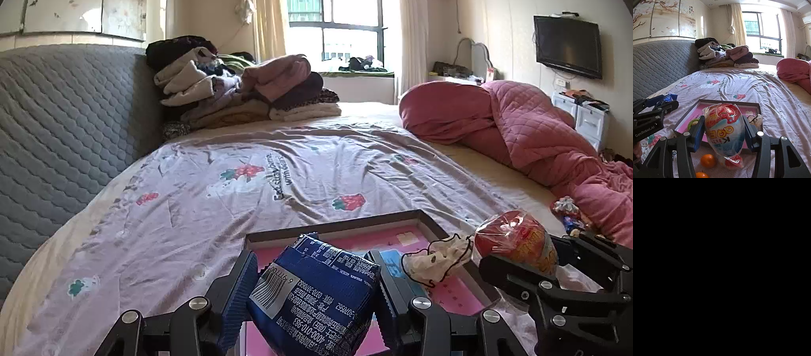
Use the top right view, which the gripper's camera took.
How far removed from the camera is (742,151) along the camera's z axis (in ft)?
0.559

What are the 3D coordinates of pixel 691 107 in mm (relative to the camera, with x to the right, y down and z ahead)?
(-142, 87, 372)

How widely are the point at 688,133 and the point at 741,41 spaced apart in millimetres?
2707

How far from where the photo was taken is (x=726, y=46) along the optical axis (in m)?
1.774

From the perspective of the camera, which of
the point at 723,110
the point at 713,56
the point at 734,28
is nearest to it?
the point at 723,110

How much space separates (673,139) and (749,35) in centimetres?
368.0

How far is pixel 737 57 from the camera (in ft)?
3.811

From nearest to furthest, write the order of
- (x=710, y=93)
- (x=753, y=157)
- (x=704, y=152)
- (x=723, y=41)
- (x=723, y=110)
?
(x=723, y=110) < (x=753, y=157) < (x=704, y=152) < (x=710, y=93) < (x=723, y=41)

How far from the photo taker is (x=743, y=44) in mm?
2262

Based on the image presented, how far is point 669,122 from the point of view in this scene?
30.8 cm

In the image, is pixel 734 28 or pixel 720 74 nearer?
pixel 720 74

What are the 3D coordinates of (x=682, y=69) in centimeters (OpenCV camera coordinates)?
(-54.0, -27.5, 105.4)

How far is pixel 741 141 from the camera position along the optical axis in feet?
0.259

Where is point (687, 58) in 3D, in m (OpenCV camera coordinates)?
(-0.520, -0.463, 1.151)

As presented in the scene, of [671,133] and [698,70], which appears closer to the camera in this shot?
[671,133]

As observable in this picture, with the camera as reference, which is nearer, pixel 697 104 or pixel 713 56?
pixel 697 104

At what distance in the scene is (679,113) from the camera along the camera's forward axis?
364mm

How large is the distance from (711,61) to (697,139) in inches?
54.17

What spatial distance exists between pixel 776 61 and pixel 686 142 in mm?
3121

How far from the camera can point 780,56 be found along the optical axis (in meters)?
2.207

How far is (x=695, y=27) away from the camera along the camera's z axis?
1542mm

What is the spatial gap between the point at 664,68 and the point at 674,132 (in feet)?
2.657

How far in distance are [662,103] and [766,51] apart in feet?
10.834
